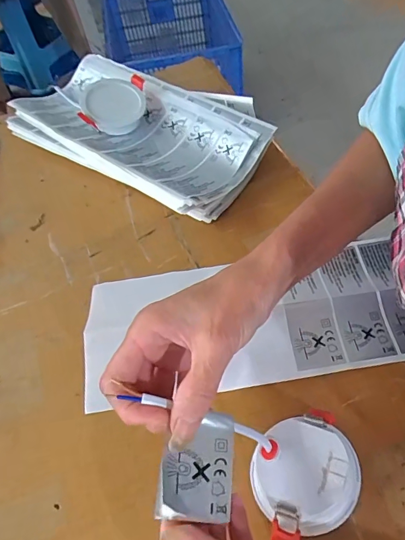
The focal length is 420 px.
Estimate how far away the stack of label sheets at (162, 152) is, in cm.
49.5
